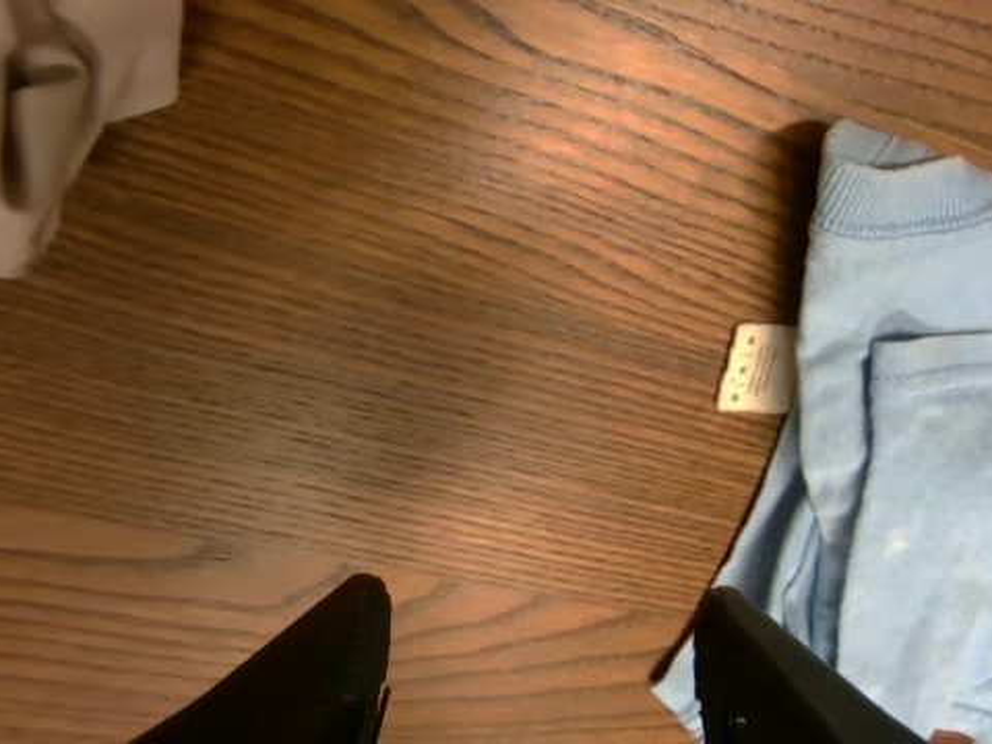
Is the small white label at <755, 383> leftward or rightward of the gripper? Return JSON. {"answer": "right"}
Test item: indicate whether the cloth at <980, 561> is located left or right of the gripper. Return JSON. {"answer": "right"}
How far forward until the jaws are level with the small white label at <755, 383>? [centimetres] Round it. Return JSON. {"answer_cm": 10}
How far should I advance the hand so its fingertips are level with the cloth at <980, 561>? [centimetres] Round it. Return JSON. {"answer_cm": 9}
